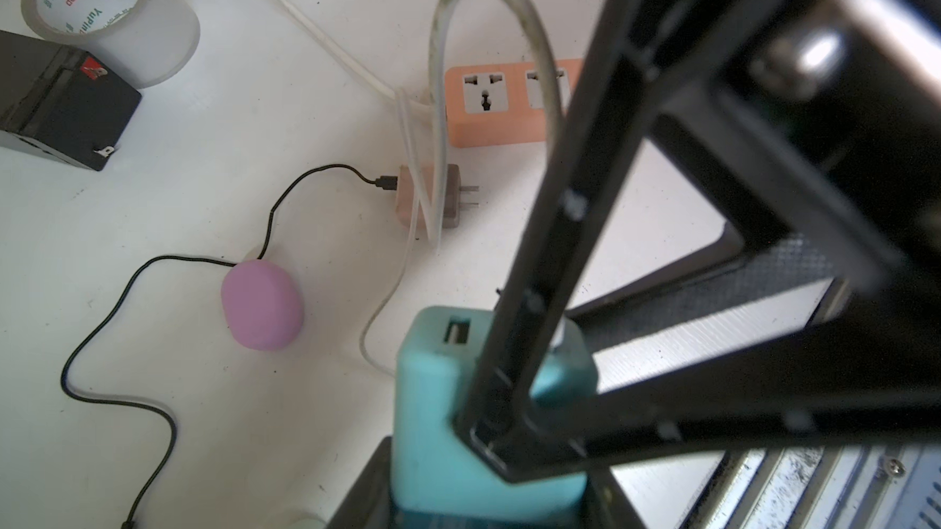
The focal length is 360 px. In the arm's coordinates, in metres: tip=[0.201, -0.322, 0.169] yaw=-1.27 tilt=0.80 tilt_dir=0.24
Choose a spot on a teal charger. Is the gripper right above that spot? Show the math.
Teal charger: pixel (446, 432)
Spot straight below the gripper: (486, 453)
Gap right in the image ≈ -0.010 m
Gap up in the image ≈ 0.007 m
Image right, in the arm's axes = (cos(yaw), sin(yaw)) = (cos(-1.27), sin(-1.27)) = (0.296, -0.955)
Image up, in the arm's axes = (-sin(yaw), cos(yaw)) = (0.955, 0.296)
Move = gap right × image right + gap up × image up = -0.010 × (0.296, -0.955) + 0.007 × (0.955, 0.296) = (0.004, 0.012) m
Target = tip + move = (0.201, -0.322) + (0.004, 0.012) = (0.205, -0.310) m
Length of the move = √(0.004² + 0.012²) = 0.013 m
Lined up (within 0.02 m)? 0.013 < 0.02, so yes
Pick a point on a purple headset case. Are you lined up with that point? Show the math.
Purple headset case: pixel (262, 304)
Spot straight below the gripper: (486, 453)
Gap right in the image ≈ -0.139 m
Gap up in the image ≈ 0.063 m
Image right, in the arm's axes = (cos(yaw), sin(yaw)) = (cos(-1.27), sin(-1.27)) = (0.296, -0.955)
Image up, in the arm's axes = (-sin(yaw), cos(yaw)) = (0.955, 0.296)
Move = gap right × image right + gap up × image up = -0.139 × (0.296, -0.955) + 0.063 × (0.955, 0.296) = (0.019, 0.151) m
Target = tip + move = (0.201, -0.322) + (0.019, 0.151) = (0.220, -0.171) m
Length of the move = √(0.019² + 0.151²) = 0.152 m
Lined up (within 0.02 m)? 0.152 ≥ 0.02, so no
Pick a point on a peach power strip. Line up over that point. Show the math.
Peach power strip: pixel (502, 106)
Spot straight below the gripper: (486, 453)
Gap right in the image ≈ 0.020 m
Gap up in the image ≈ 0.202 m
Image right, in the arm's axes = (cos(yaw), sin(yaw)) = (cos(-1.27), sin(-1.27)) = (0.296, -0.955)
Image up, in the arm's axes = (-sin(yaw), cos(yaw)) = (0.955, 0.296)
Move = gap right × image right + gap up × image up = 0.020 × (0.296, -0.955) + 0.202 × (0.955, 0.296) = (0.199, 0.041) m
Target = tip + move = (0.201, -0.322) + (0.199, 0.041) = (0.400, -0.281) m
Length of the move = √(0.199² + 0.041²) = 0.203 m
Already lined up (within 0.02 m)? 0.203 ≥ 0.02, so no
